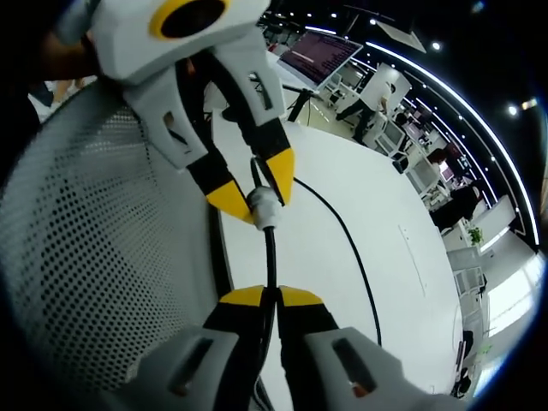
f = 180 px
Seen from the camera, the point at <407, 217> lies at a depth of 60.4cm.
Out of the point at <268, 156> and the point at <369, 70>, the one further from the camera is the point at <369, 70>.
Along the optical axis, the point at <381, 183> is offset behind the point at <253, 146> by 53.6cm.
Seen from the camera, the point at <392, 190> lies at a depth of 67.5cm.
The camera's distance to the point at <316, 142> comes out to 58.8cm.
